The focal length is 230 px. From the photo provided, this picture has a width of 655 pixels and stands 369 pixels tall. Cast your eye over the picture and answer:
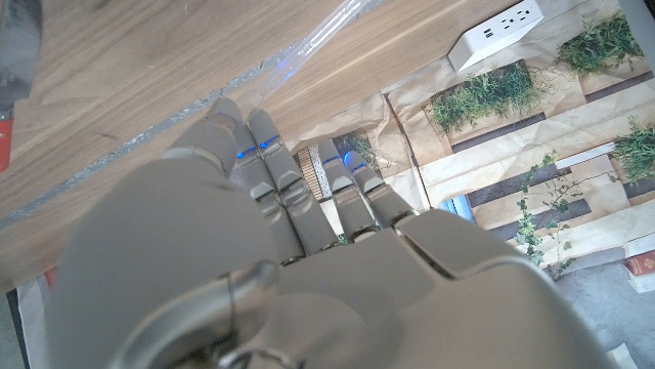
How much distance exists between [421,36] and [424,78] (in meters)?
0.138

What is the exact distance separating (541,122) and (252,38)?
22.82 inches

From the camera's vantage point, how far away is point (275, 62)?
0.919ft

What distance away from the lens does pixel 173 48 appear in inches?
8.09

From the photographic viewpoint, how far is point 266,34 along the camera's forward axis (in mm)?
237

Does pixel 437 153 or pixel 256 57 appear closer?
pixel 256 57

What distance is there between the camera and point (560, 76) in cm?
47.1

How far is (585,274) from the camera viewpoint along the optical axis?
0.455 meters

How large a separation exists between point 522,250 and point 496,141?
20.7cm

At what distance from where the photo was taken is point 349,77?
0.402 m

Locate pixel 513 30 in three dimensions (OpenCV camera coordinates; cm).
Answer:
(36.0, -27.6, 43.3)

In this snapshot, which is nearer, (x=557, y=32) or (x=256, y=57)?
(x=256, y=57)

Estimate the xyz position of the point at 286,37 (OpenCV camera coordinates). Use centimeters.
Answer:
(-4.0, -15.4, 25.2)

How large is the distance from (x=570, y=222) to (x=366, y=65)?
489 millimetres

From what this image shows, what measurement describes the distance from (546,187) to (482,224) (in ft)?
0.473

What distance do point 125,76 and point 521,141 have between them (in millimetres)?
653

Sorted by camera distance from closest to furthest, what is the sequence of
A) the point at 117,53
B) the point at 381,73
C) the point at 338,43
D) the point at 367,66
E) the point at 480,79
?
the point at 117,53
the point at 338,43
the point at 367,66
the point at 381,73
the point at 480,79

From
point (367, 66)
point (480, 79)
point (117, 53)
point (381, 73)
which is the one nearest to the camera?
point (117, 53)

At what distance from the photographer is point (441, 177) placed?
1.564 ft

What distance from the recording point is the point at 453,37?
44.5 cm

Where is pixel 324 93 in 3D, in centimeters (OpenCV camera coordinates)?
(0.5, -15.9, 41.4)

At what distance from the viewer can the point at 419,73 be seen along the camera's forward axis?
511mm

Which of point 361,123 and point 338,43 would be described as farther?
point 361,123
